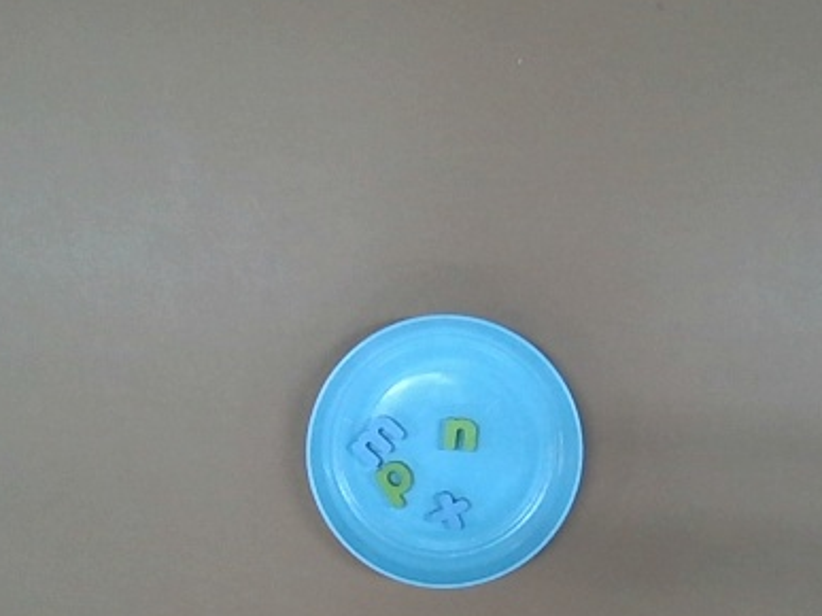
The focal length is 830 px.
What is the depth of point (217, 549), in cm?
62.1
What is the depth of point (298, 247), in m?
0.60
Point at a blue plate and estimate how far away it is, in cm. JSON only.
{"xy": [444, 442], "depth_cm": 61.5}
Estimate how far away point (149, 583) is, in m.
0.62
